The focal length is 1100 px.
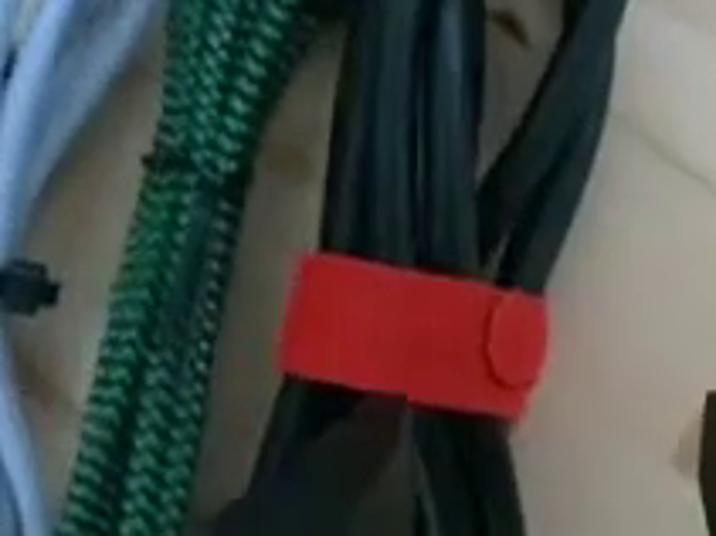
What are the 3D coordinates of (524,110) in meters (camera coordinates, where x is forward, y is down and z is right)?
(0.132, -0.019, 0.020)

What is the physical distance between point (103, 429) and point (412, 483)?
0.049 m

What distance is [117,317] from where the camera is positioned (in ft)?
0.449

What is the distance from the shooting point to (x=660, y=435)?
133 millimetres

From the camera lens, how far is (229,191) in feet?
0.444

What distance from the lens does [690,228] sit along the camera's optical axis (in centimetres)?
13.4

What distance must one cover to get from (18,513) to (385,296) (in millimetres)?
61

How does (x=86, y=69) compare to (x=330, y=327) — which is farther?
(x=86, y=69)

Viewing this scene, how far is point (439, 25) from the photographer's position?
0.130m

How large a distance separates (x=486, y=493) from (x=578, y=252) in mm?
33

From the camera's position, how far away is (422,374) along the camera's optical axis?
0.386 feet

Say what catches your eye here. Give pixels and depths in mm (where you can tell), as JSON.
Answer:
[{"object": "red strap", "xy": [408, 337], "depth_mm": 118}, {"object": "white cable", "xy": [5, 242]}, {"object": "black coiled cable", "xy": [459, 212]}, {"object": "green braided cable", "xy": [225, 35]}]

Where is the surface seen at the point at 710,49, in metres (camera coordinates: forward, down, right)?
(0.135, -0.028, 0.045)

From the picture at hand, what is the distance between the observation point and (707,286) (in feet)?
0.436

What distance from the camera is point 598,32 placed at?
0.128m

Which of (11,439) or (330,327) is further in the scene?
(11,439)

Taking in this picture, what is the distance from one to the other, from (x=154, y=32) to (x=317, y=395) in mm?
57
